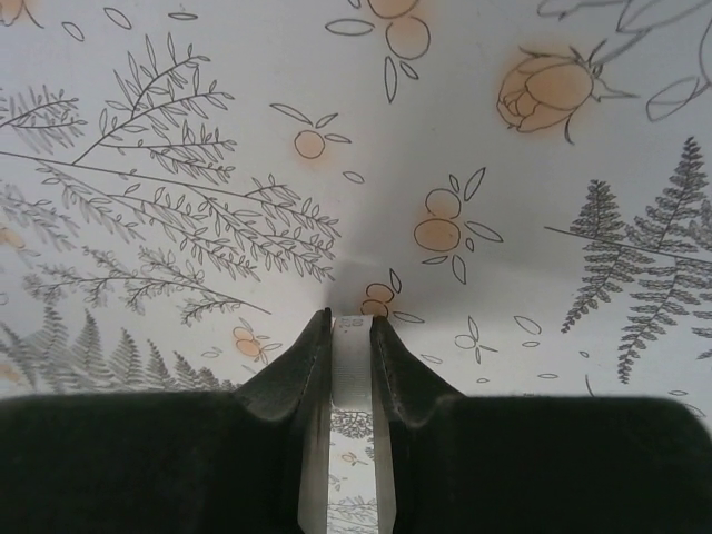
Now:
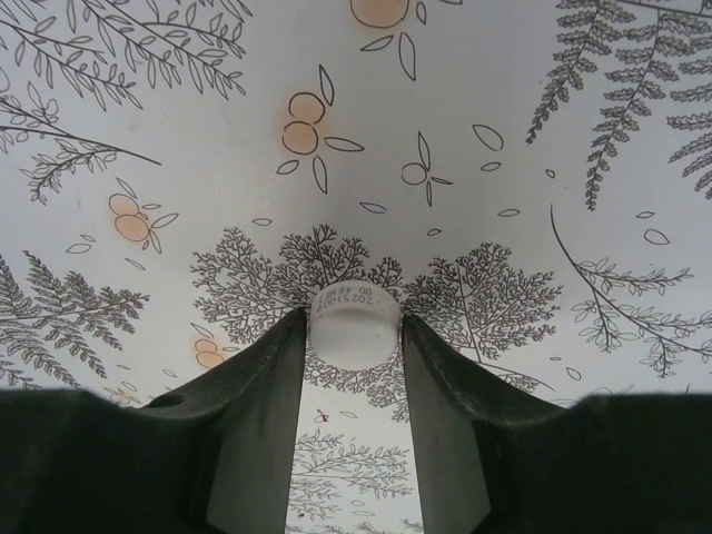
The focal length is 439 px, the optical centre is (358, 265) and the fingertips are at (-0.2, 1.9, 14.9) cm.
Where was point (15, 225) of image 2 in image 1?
[169, 336]
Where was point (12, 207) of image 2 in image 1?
[168, 326]
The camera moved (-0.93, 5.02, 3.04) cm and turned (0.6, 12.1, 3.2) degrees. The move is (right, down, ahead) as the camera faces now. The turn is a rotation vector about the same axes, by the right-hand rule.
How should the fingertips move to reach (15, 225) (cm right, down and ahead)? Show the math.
Match in image 1: (169, 336)
Lens distortion: small
Without the rotation = (169, 336) rotated by (-0.6, -12.1, -3.2) degrees = (51, 365)
Parallax in y = 365 - 225 = 140 px
Pixels from centre = 365 - 265 = 100 px
Depth = (focal length · move down - pixels from centre · move ahead) / parallax = (439 · 5.02 - 100 · 3.04) / 140 = (2203.78 - 304) / 140 = 1899.78 / 140 = 13.6 cm
Right of the camera ≈ -10.8 cm
Down from the camera ≈ -1.3 cm
From the fingertips = (right, down, depth) - fingertips = (-10.8, -1.3, 13.6) - (-0.2, 1.9, 14.9) = (-10.6, -3.2, -1.3) cm
If I closed now, would that point be between the fingertips? no
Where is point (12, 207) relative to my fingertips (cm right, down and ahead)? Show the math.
Match in image 1: (168, 326)
Lens distortion: small
Without the rotation = (168, 326) rotated by (-0.6, -12.1, -3.2) degrees = (49, 353)
Parallax in y = 353 - 207 = 146 px
Pixels from centre = 353 - 265 = 88 px
Depth = (focal length · move down - pixels from centre · move ahead) / parallax = (439 · 5.02 - 88 · 3.04) / 146 = (2203.78 - 267.52) / 146 = 1936.26 / 146 = 13.3 cm
Right of the camera = (x - centre x) · depth / focal length = (12 - 358) · 13.3 / 439 = -10.5 cm
Down from the camera = (y - centre y) · depth / focal length = (207 - 265) · 13.3 / 439 = -1.8 cm
From the fingertips = (right, down, depth) - fingertips = (-10.5, -1.8, 13.3) - (-0.2, 1.9, 14.9) = (-10.3, -3.7, -1.6) cm
If I closed now, would that point be between the fingertips? no
